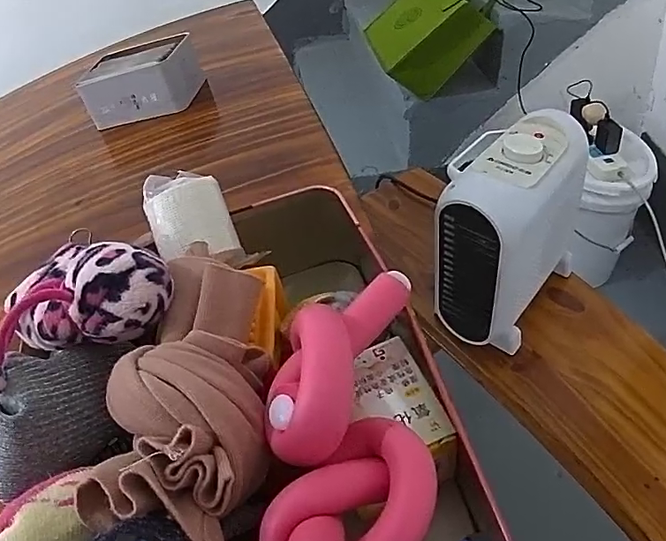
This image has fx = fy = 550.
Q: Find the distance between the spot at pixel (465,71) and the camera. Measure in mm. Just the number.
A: 1208
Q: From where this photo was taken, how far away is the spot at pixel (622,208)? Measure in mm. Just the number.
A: 1025
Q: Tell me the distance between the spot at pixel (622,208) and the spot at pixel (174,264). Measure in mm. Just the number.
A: 1061
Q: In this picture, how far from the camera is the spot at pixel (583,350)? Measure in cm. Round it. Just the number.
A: 60
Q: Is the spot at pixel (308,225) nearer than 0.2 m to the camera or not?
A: Nope.
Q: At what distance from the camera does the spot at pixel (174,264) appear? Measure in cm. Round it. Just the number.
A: 21
